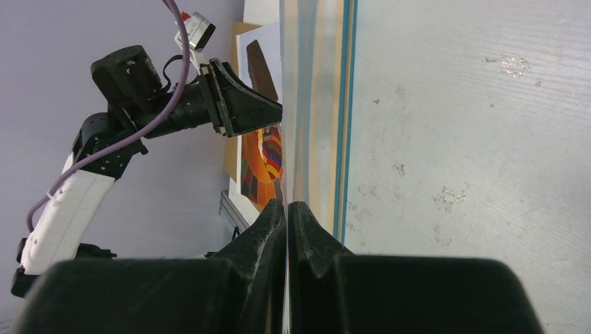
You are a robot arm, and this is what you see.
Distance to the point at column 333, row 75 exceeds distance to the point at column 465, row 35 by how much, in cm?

It's 16.5 centimeters farther away.

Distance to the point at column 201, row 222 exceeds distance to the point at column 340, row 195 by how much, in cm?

It's 46.5 centimeters farther away.

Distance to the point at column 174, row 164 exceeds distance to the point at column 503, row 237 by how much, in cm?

It's 52.6 centimeters farther away.

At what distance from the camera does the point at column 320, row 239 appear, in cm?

9.1 centimeters from the camera.

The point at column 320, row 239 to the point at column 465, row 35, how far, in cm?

About 30.9 centimeters, straight-line.

